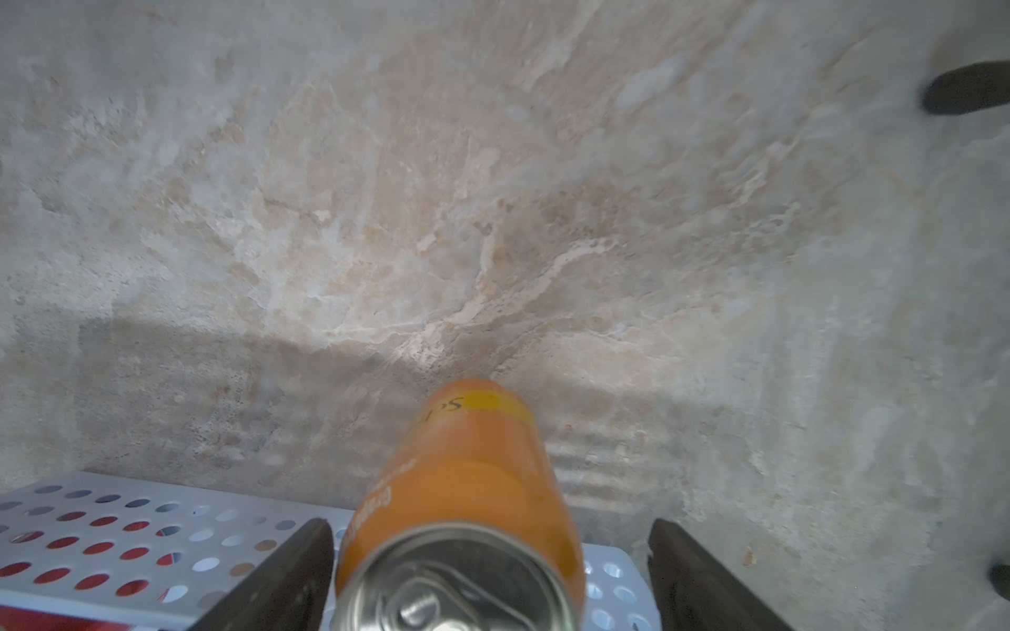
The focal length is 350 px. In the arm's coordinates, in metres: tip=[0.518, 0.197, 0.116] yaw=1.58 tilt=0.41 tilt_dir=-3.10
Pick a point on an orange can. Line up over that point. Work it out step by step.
Orange can: pixel (459, 492)
Spot straight below the gripper: (491, 537)
Gap right in the image ≈ -0.008 m
Gap up in the image ≈ 0.017 m
Image right, in the arm's axes = (cos(yaw), sin(yaw)) = (cos(1.58), sin(1.58)) = (-0.009, 1.000)
Image up, in the arm's axes = (-sin(yaw), cos(yaw)) = (-1.000, -0.009)
Move = gap right × image right + gap up × image up = -0.008 × (-0.009, 1.000) + 0.017 × (-1.000, -0.009) = (-0.017, -0.008) m
Goal = tip + move = (0.518, 0.197) + (-0.017, -0.008) = (0.501, 0.189) m
Distance to move = √((-0.017)² + (-0.008)²) = 0.019 m
Already lined up (within 0.02 m)? 0.019 < 0.02, so yes
